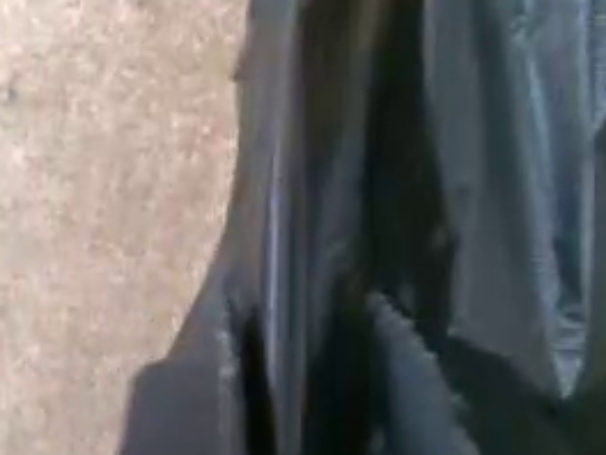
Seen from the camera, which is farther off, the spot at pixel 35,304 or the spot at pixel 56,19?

the spot at pixel 56,19

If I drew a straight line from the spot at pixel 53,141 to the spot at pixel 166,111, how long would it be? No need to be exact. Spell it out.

four inches

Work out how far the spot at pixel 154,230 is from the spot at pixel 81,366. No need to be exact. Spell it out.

three inches

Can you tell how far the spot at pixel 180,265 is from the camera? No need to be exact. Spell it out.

twenty inches

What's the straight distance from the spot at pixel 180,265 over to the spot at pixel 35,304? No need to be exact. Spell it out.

four inches

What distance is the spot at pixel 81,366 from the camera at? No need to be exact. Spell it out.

nineteen inches

